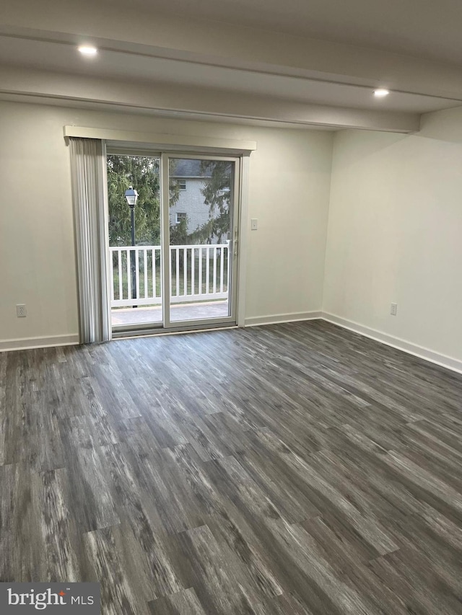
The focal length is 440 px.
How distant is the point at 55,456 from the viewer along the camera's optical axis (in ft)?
8.66

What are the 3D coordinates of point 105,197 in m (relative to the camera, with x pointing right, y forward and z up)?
(-1.29, 4.55, 1.13)

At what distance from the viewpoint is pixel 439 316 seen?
4355mm

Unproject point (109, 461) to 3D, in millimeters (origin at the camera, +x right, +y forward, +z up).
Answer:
(-713, 2605, -905)

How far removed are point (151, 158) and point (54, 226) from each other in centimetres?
141

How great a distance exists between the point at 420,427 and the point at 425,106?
2811 millimetres

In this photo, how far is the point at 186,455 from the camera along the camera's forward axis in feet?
8.84

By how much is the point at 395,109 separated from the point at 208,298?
2995 millimetres

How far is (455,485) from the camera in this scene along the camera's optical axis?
246 centimetres

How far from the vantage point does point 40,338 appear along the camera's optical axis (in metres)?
4.57

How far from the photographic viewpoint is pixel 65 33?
2.26 metres

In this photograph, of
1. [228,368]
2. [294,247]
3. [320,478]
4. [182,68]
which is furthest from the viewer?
[294,247]

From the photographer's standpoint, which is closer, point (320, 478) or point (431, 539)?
point (431, 539)

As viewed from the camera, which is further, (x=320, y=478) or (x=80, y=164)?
(x=80, y=164)

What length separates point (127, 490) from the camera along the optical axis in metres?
2.35

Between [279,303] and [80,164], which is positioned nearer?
[80,164]

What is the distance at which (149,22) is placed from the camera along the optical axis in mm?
2379

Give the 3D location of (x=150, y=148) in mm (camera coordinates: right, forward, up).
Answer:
(-863, 4770, 1704)

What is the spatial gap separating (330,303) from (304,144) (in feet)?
6.71

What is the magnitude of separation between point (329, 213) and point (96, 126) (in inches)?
119

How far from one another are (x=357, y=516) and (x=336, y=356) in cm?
246

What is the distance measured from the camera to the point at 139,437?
2887 mm

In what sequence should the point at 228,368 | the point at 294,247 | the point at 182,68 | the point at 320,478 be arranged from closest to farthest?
1. the point at 320,478
2. the point at 182,68
3. the point at 228,368
4. the point at 294,247
